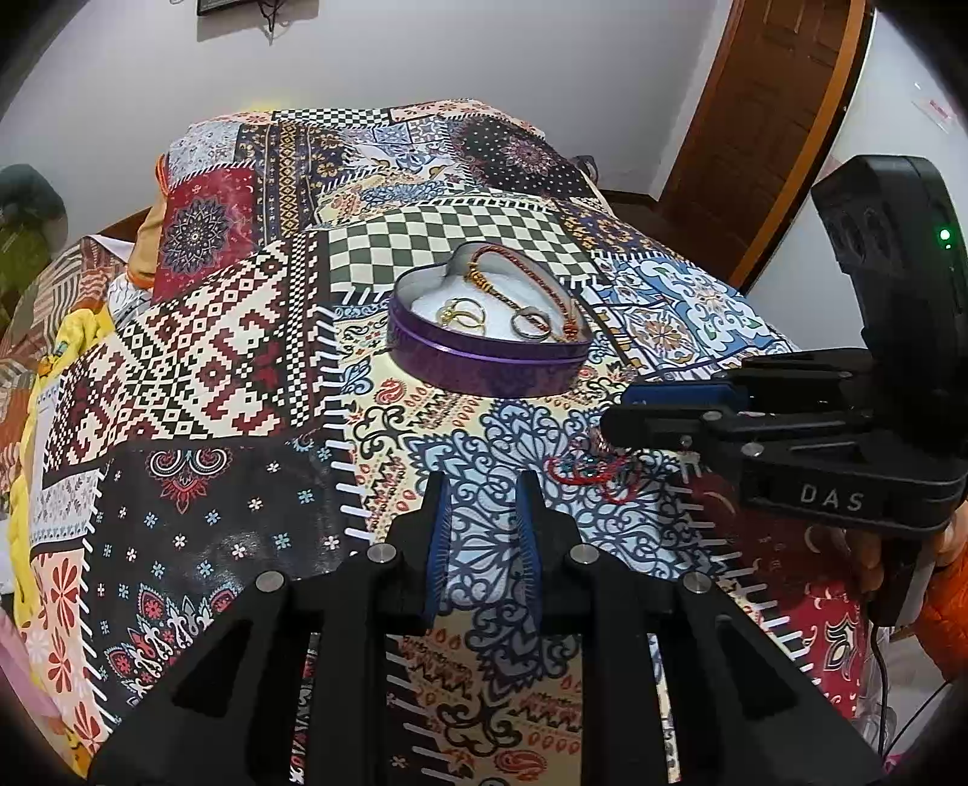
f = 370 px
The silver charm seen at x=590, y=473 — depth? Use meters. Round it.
about 0.16 meters
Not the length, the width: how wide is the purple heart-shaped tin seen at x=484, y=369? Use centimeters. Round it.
about 10 centimeters
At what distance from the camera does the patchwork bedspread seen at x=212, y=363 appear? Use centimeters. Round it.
about 17 centimeters
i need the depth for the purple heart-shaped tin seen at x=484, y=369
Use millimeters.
about 166 millimeters
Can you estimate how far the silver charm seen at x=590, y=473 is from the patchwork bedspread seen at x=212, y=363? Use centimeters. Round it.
about 20 centimeters
